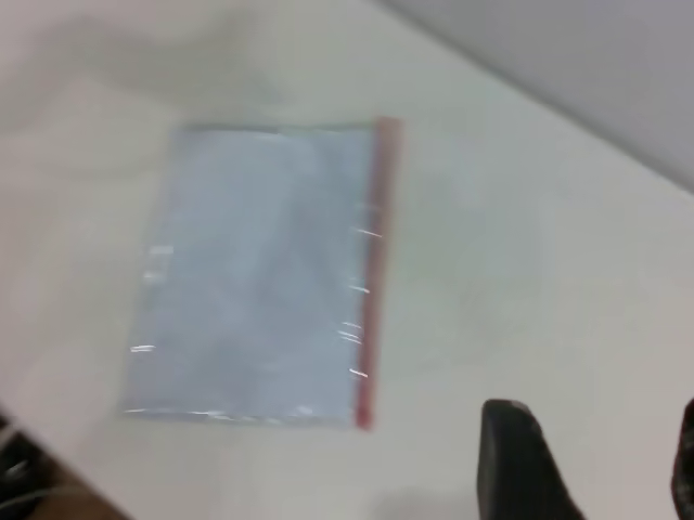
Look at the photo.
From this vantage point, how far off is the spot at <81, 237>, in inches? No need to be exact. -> About 27 in.
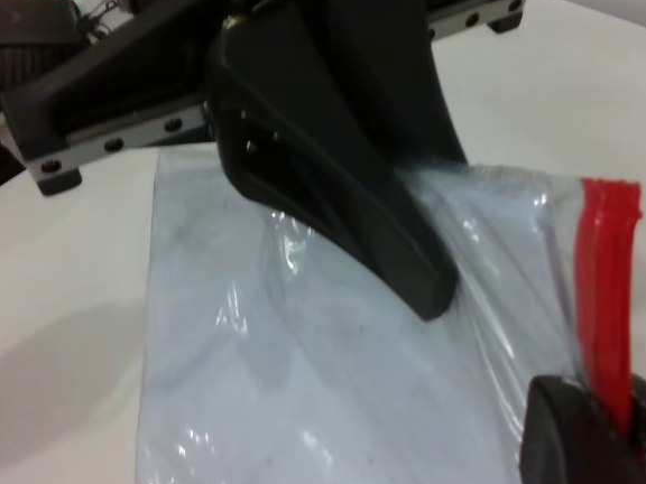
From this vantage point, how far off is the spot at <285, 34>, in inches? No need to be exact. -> About 6 in.
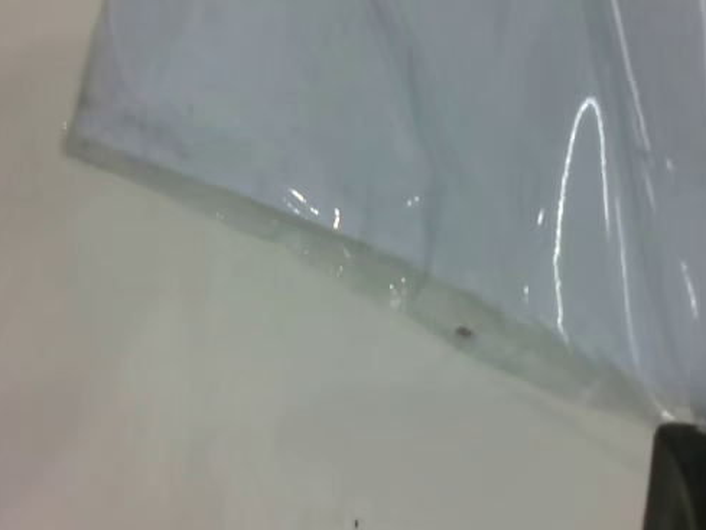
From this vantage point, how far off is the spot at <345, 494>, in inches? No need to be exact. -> About 7 in.
